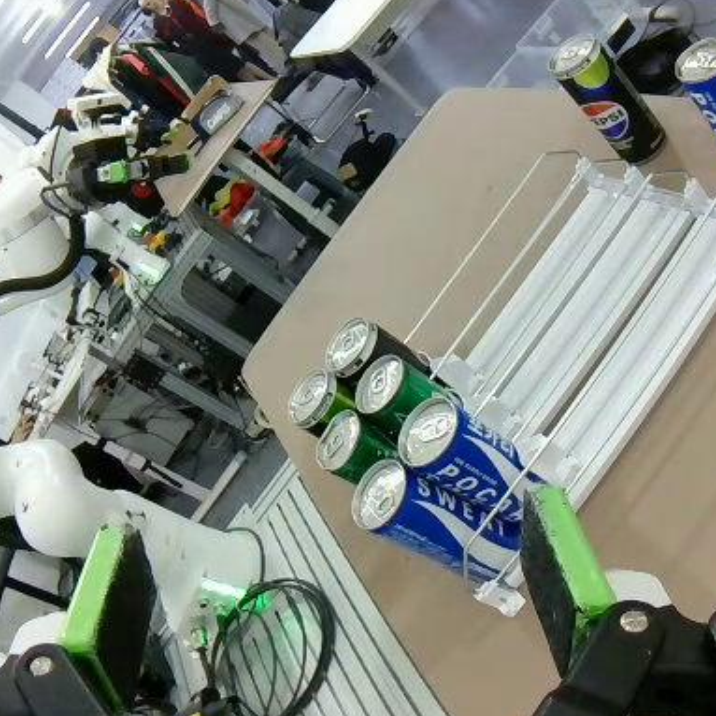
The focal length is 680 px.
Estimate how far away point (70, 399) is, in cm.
256.8
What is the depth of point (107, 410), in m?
3.300
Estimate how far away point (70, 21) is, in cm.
427.1
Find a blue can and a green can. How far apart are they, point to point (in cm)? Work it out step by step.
Blue can: at (400, 505), depth: about 43.6 cm
Green can: at (354, 447), depth: about 50.6 cm
Offset across the image: about 4.3 cm
Depth offset = 50.6 - 43.6 = 7.0 cm
Distance = sqrt(offset across the image^2 + depth offset^2) = sqrt(4.3^2 + 7.0^2) = 8.2 cm
